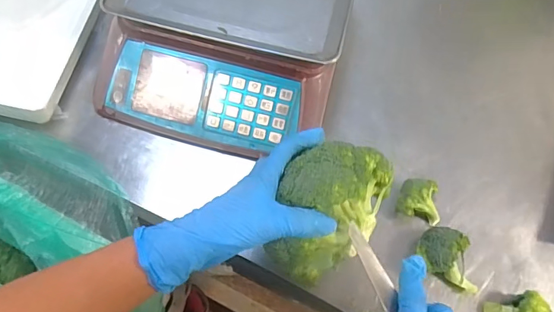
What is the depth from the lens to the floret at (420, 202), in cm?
56.7
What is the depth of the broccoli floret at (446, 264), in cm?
51.6
